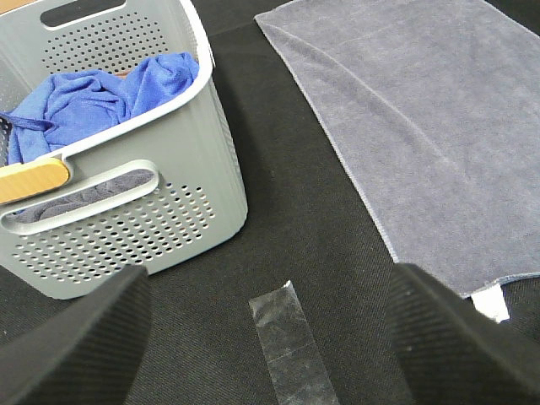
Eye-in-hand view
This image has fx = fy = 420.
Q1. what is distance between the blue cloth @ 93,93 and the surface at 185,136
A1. around 29.2 centimetres

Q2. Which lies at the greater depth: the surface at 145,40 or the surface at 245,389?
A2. the surface at 145,40

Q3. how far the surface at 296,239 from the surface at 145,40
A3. around 38.0 centimetres

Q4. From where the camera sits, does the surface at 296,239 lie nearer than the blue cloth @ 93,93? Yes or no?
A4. yes

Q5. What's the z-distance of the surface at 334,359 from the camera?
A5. around 35.2 centimetres

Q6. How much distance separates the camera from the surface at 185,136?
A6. around 32.5 centimetres

